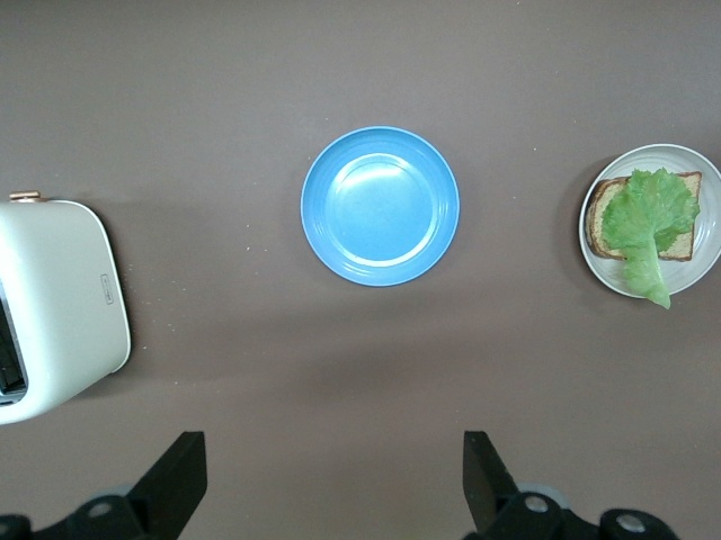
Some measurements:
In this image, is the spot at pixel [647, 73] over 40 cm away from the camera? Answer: Yes.
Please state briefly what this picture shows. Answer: The picture shows a robot's view of a tabletop holding a white toaster, an empty blue plate, and a white plate with bread and lettuce on it.
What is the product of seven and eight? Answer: Fifty-six
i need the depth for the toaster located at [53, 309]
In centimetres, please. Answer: 44.1 cm.
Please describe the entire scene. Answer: A plain greyish-brown surface is seen from above, with a white toaster at the left edge and an empty blue plate near the upper middle. At the right is a white plate carrying a slice of bread topped with a green lettuce leaf. Two dark gripper parts extend into view from the bottom edge.
